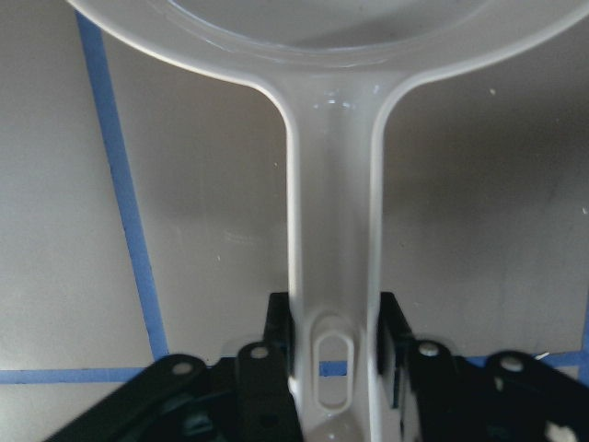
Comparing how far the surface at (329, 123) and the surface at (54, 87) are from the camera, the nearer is the surface at (329, 123).
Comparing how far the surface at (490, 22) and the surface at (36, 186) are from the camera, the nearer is the surface at (490, 22).
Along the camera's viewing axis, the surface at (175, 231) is 21.9 centimeters out.
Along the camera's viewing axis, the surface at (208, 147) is 20.4 centimeters out.
